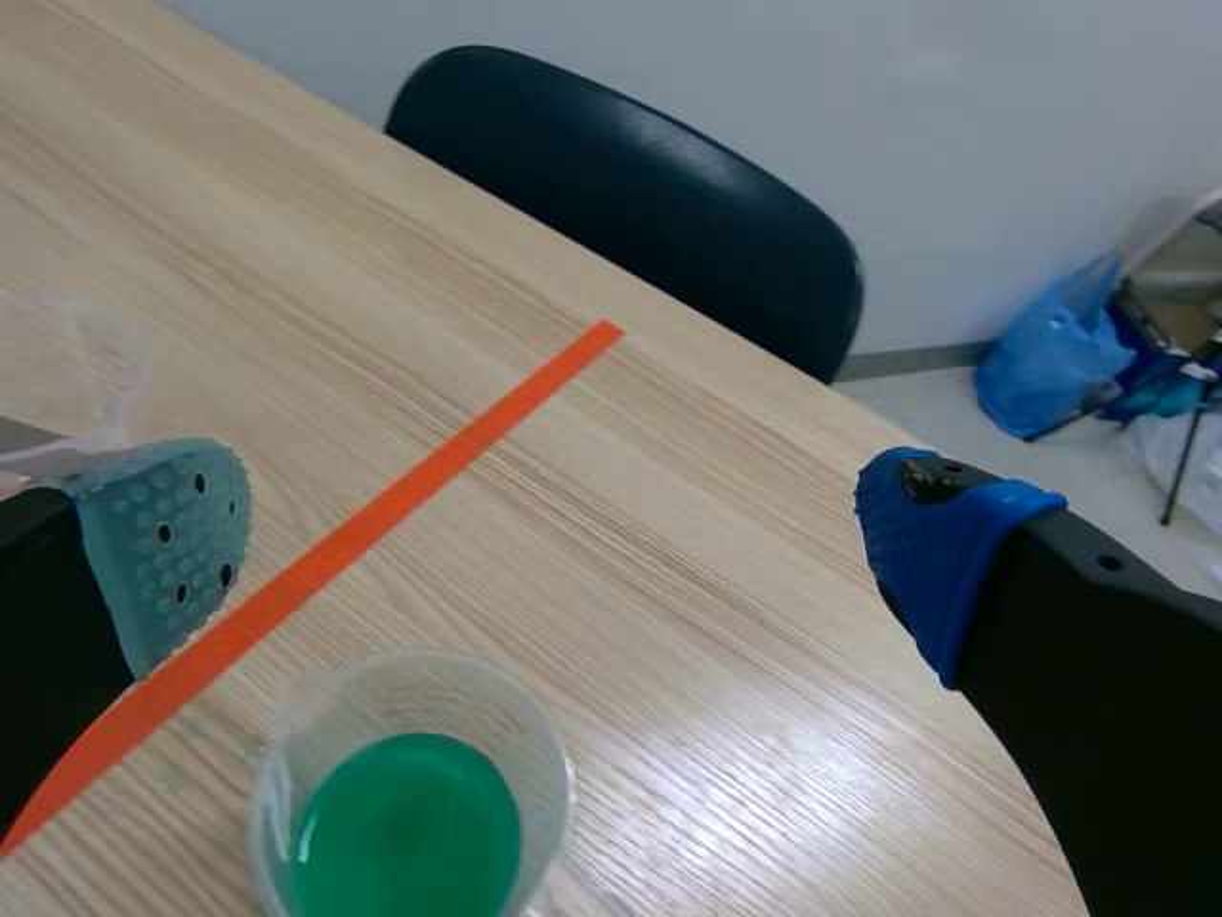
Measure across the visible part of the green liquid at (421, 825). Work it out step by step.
Actual size ≈ 7.8 cm
Edge pixels: (300, 825), (518, 825)
Size in the image = 518 - 300 = 218 px
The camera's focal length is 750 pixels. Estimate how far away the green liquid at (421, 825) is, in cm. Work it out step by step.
Distance = focal length × actual size / size in the image = 750 × 7.8 / 218 = 26.8 cm
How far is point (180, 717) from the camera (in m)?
0.300
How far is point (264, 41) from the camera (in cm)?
78.9
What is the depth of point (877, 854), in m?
0.328
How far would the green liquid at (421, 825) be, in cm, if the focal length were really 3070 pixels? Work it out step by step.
Distance = focal length × actual size / size in the image = 3070 × 7.8 / 218 = 109.8 cm
